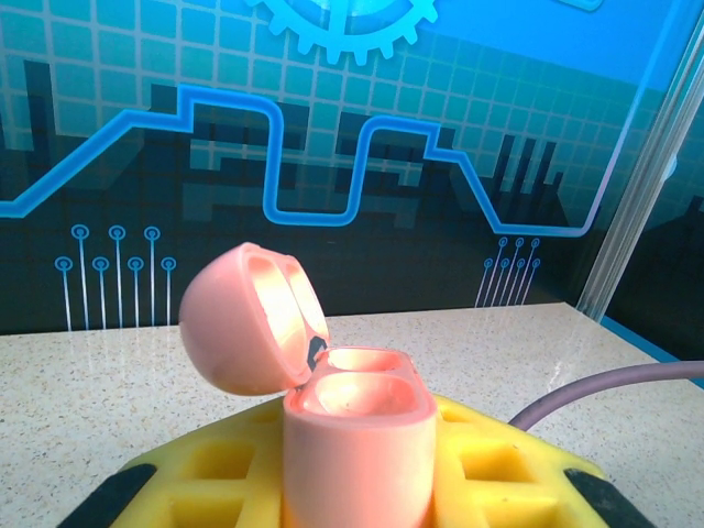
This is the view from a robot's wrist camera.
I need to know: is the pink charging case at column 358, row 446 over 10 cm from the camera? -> No.
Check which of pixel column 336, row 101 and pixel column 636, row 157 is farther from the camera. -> That's pixel column 636, row 157.
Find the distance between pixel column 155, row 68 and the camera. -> Its depth is about 44.3 cm.
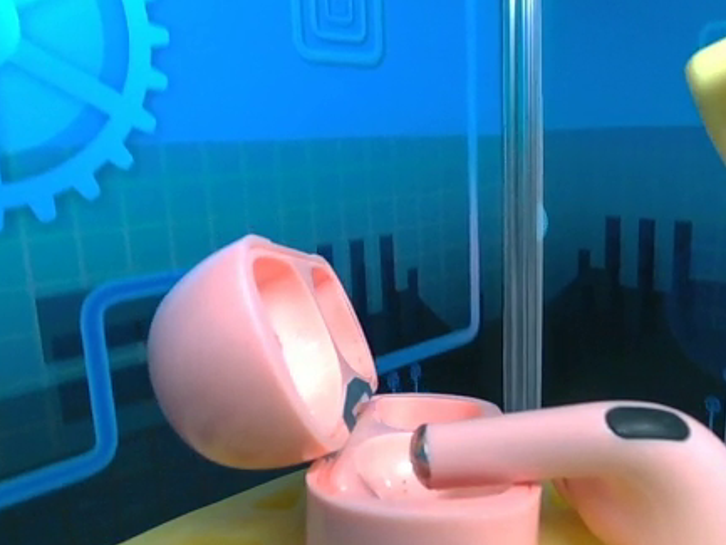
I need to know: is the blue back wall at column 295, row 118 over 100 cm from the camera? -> No.
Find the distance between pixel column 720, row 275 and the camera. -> Its depth is about 68.9 cm.
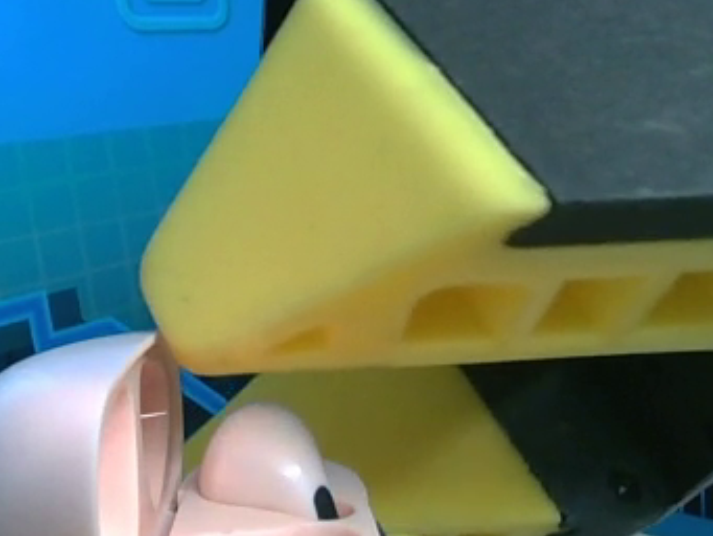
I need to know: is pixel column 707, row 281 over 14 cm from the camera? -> No.
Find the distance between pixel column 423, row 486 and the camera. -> Its depth is about 13.5 cm.
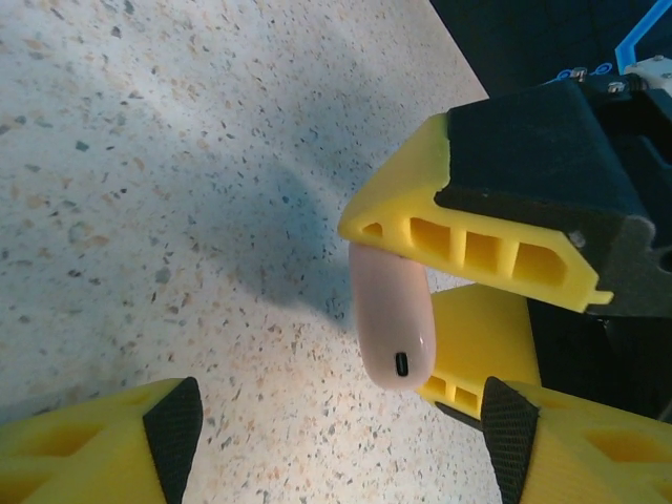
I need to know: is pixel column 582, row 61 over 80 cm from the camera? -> No.
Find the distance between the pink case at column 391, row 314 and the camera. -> Its depth is about 10.1 cm.
